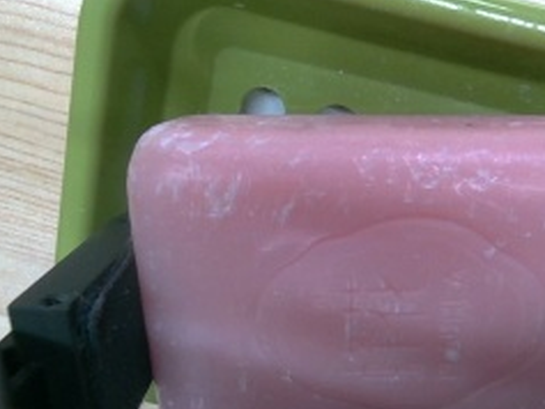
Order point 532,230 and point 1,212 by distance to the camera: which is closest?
point 532,230
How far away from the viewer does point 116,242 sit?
3.3 inches
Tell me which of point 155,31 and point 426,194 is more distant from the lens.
point 155,31
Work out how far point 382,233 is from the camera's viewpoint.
2.5 inches
